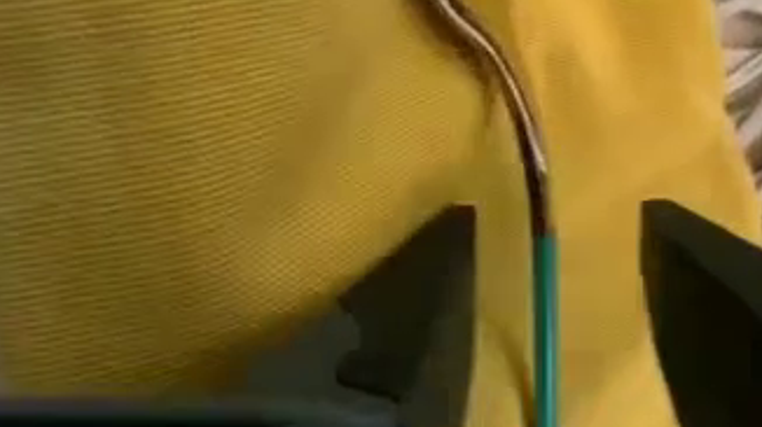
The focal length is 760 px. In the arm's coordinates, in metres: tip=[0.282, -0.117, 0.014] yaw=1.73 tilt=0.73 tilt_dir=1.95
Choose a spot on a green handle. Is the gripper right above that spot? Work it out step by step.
Green handle: pixel (545, 355)
Spot straight below the gripper: (539, 229)
Gap right in the picture ≈ 0.002 m
Gap up in the picture ≈ -0.021 m
Picture right, in the arm's axes = (cos(yaw), sin(yaw)) = (cos(1.73), sin(1.73)) = (-0.159, 0.987)
Picture up, in the arm's axes = (-sin(yaw), cos(yaw)) = (-0.987, -0.159)
Move = gap right * picture right + gap up * picture up = 0.002 * (-0.159, 0.987) + (-0.021) * (-0.987, -0.159) = (0.020, 0.005) m
Target = tip + move = (0.282, -0.117) + (0.020, 0.005) = (0.302, -0.112) m
Distance to move = sqrt(0.020^2 + 0.005^2) = 0.021 m
Lined up (within 0.02 m)? 0.021 >= 0.02, so no
